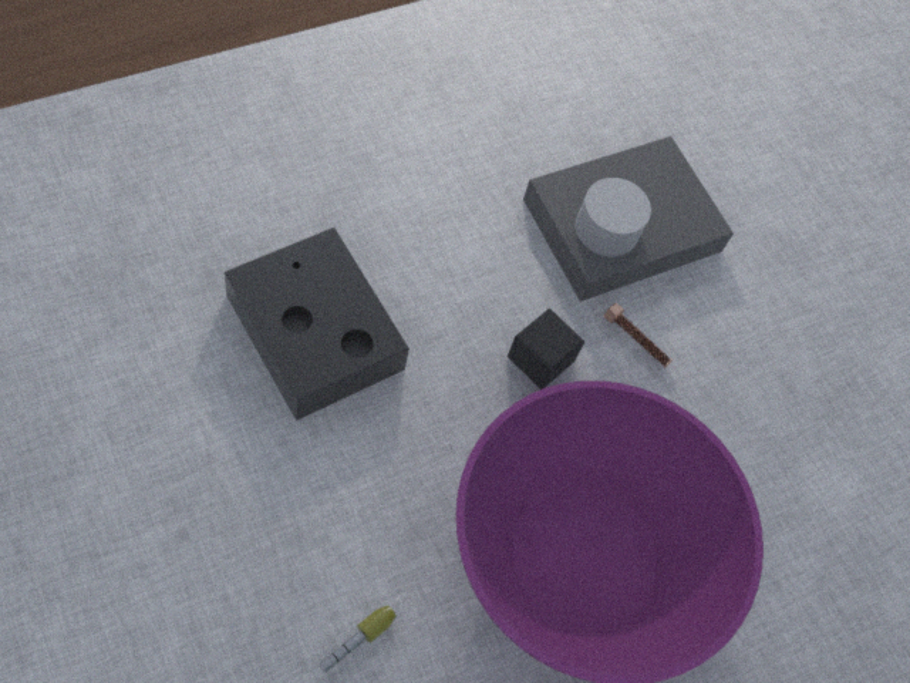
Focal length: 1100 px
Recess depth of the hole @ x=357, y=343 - 1cm
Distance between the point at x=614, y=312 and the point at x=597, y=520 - 14cm
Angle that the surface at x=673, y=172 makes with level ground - 0°
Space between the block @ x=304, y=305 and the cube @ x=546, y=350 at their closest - 7cm
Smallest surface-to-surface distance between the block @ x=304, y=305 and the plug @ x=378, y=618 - 13cm
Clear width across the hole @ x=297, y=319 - 2cm
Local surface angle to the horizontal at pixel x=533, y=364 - 89°
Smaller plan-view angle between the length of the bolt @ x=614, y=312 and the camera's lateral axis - 46°
